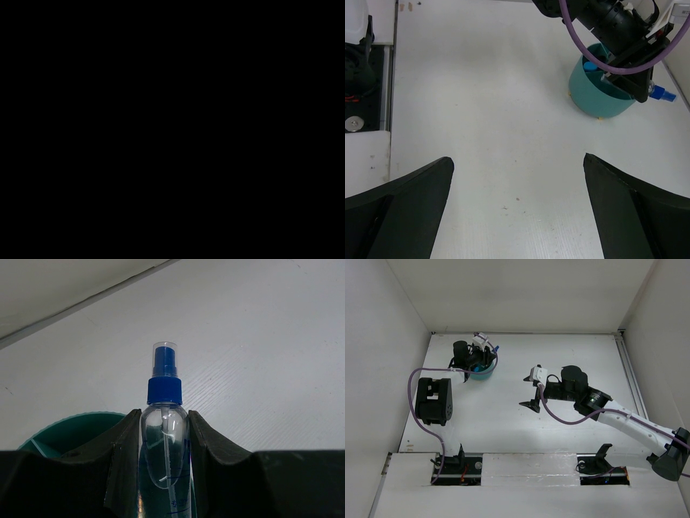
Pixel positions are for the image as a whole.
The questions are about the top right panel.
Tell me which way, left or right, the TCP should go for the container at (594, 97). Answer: right
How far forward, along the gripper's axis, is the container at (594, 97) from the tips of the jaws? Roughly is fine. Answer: 26 centimeters
